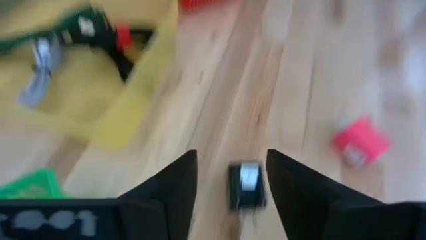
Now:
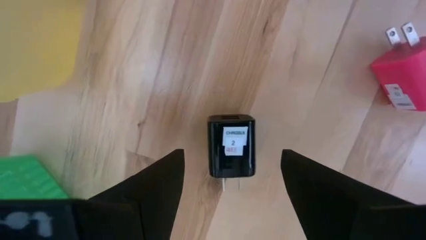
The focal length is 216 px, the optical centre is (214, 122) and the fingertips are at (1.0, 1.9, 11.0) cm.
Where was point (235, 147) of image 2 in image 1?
[249, 183]
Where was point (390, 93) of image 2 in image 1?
[349, 156]
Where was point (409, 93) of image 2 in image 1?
[360, 150]
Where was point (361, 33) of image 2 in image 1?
[318, 122]
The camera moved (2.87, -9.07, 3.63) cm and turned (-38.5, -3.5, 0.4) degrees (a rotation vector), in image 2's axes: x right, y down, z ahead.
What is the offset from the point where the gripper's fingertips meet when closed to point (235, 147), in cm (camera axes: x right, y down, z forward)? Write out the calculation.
In image 1: (249, 183)
Lens distortion: small
Without the rotation = (249, 183) rotated by (38.5, 3.5, -0.4) degrees = (265, 31)
Disparity in y = 31 - 147 = -116 px
Pixels from centre = 31 - 122 = -91 px
Depth = (focal length · move down - pixels from centre · move ahead) / disparity = (216 · (-9.07) - (-91) · 3.63) / (-116) = (-1959.12 - (-330.33)) / (-116) = -1628.79 / (-116) = 14.0 cm
Right of the camera = (x - centre x) · depth / focal length = (235 - 214) · 14.0 / 216 = 1.4 cm
Down from the camera = (y - centre y) · depth / focal length = (147 - 122) · 14.0 / 216 = 1.6 cm
Offset = (right, down, depth) - fingertips = (1.4, 1.6, 14.0) - (1.0, 1.9, 11.0) = (0.4, -0.3, 3.0) cm
Between the fingers? no
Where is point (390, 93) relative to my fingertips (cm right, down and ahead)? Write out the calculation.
In image 1: (349, 156)
Lens distortion: small
Without the rotation = (349, 156) rotated by (38.5, 3.5, -0.4) degrees = (389, -4)
Disparity in y = -4 - 93 = -97 px
Pixels from centre = -4 - 122 = -126 px
Depth = (focal length · move down - pixels from centre · move ahead) / disparity = (216 · (-9.07) - (-126) · 3.63) / (-97) = (-1959.12 - (-457.38)) / (-97) = -1501.74 / (-97) = 15.5 cm
Right of the camera ≈ 12.8 cm
Down from the camera ≈ -2.1 cm
Offset = (right, down, depth) - fingertips = (12.8, -2.1, 15.5) - (1.0, 1.9, 11.0) = (11.8, -4.0, 4.5) cm
Between the fingers? no
